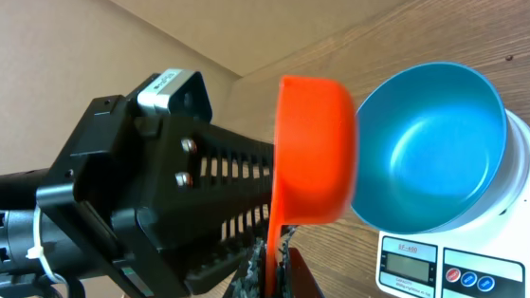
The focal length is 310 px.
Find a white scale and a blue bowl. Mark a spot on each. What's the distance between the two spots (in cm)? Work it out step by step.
White scale: pixel (462, 270), depth ≈ 28.8 cm
Blue bowl: pixel (432, 121), depth ≈ 33.8 cm
Difference across the image ≈ 14.4 cm
Depth difference = 33.8 − 28.8 = 5.0 cm
Straight-line distance = √(difference across the image² + depth difference²) = √(14.4² + 5.0²) = 15.2 cm
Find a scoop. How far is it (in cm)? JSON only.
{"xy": [315, 135], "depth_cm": 9.0}
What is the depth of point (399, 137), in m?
0.362
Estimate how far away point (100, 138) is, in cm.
11.8
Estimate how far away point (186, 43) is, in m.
0.855
